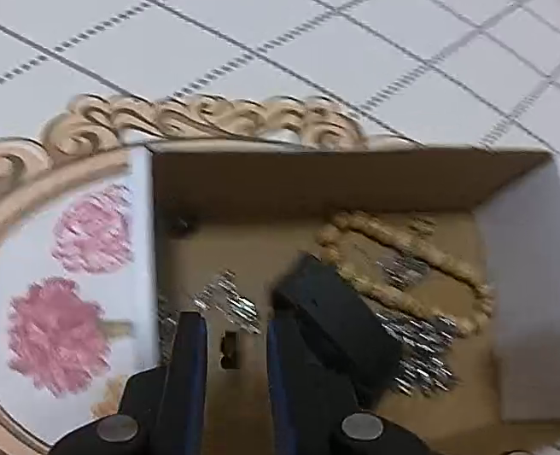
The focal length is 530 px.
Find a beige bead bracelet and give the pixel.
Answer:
(406, 268)

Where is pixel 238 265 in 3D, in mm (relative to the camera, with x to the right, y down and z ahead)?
(-17, 16, 222)

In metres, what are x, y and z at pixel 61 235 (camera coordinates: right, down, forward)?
(-0.092, 0.004, 0.207)

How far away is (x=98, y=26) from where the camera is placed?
0.785ft

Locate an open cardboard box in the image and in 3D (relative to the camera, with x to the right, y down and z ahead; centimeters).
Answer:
(543,285), at (11.8, 2.7, 21.2)

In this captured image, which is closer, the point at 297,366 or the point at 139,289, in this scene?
the point at 297,366

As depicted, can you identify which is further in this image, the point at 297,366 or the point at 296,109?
the point at 296,109

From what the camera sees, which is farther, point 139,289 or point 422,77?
point 422,77

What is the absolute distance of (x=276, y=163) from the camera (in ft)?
0.584

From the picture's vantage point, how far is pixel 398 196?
0.227 metres

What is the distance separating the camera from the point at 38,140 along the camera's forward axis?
8.49 inches

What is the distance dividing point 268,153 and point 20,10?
0.550 ft

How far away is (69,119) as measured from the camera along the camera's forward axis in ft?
0.728

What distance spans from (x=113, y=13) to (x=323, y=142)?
0.416 feet

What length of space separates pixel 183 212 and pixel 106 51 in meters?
0.096

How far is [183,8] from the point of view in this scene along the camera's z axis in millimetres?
255

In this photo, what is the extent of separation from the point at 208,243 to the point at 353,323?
7.7 centimetres

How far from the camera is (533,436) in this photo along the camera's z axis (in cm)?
18.9

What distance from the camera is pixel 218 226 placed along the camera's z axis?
0.224 metres
